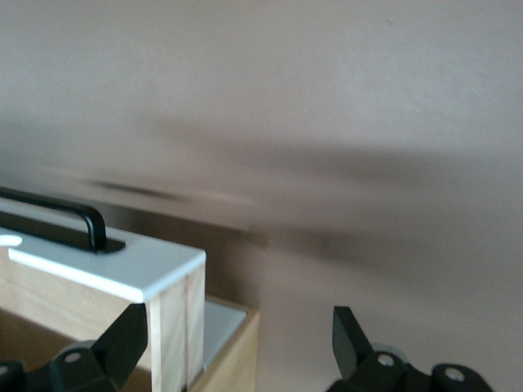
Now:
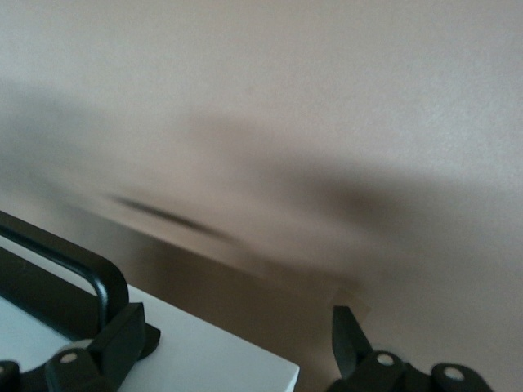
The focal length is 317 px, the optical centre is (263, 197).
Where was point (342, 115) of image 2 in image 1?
[230, 110]
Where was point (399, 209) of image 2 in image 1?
[273, 167]
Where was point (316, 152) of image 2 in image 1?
[219, 137]
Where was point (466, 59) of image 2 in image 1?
[292, 66]
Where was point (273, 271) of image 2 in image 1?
[207, 222]
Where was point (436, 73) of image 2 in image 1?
[278, 77]
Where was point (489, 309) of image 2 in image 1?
[333, 221]
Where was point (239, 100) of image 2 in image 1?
[165, 108]
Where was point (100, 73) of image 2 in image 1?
[64, 98]
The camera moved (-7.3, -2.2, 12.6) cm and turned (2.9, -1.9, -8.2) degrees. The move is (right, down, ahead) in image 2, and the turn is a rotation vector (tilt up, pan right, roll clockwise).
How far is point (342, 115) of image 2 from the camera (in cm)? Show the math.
Match in image 1: (230, 110)
Lens distortion: small
Without the rotation = (230, 110) rotated by (-2.9, 1.9, 8.2) degrees = (252, 124)
Disparity in x = 252 - 342 = -90 px
Pixels from centre = 252 - 263 = -11 px
Depth = (focal length * move right - pixels from centre * move ahead) / disparity = (317 * (-7.3) - (-11) * 12.6) / (-90) = (-2314.1 - (-138.6)) / (-90) = -2175.5 / (-90) = 24.2 cm
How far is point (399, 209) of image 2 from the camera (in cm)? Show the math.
Match in image 1: (273, 167)
Lens distortion: small
Without the rotation = (273, 167) rotated by (-2.9, 1.9, 8.2) degrees = (286, 186)
Disparity in x = 286 - 399 = -113 px
Pixels from centre = 286 - 263 = 23 px
Depth = (focal length * move right - pixels from centre * move ahead) / disparity = (317 * (-7.3) - 23 * 12.6) / (-113) = (-2314.1 - 289.8) / (-113) = -2603.9 / (-113) = 23.0 cm
